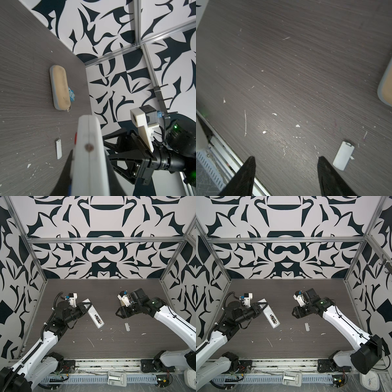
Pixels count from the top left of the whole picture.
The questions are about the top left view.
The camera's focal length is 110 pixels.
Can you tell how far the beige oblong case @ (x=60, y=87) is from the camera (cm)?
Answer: It's 42.5 cm away.
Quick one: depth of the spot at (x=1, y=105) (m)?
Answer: Close to 0.248 m.
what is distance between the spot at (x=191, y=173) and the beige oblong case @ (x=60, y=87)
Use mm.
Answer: The distance is about 437 mm.
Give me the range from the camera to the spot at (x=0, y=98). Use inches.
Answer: Around 9.8 in.
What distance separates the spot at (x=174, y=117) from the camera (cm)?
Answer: Roughly 70.4 cm from the viewpoint.
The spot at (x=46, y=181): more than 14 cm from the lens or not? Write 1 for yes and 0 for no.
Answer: 1
